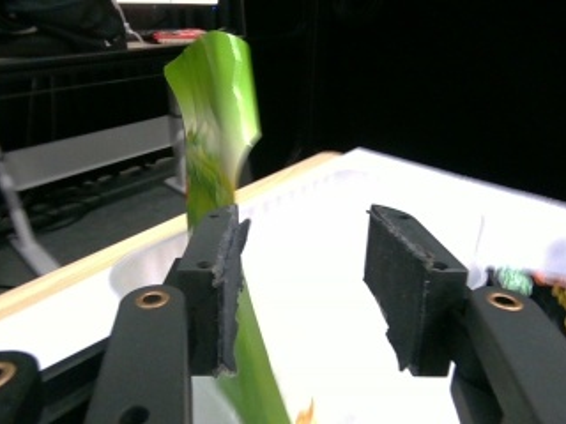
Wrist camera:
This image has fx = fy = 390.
### Looking at this photo, is the spot at pixel x=137, y=57 or the spot at pixel x=126, y=90 farther from where the picture was taken?
1) the spot at pixel x=137, y=57
2) the spot at pixel x=126, y=90
2)

### depth from camera for the spot at pixel x=152, y=165
1) 2.17 meters
2) 3.93 meters
1)

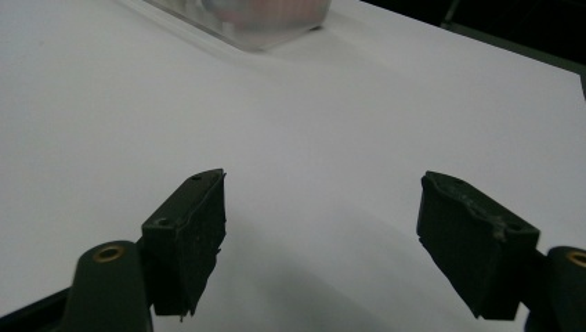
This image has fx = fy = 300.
### Looking at this photo, is the spot at pixel x=214, y=94 or the spot at pixel x=161, y=139 farther from where the picture was taken?
1) the spot at pixel x=214, y=94
2) the spot at pixel x=161, y=139
1)

### depth from camera for the spot at pixel x=459, y=170
1) 0.12 meters
2) 0.20 meters
2)

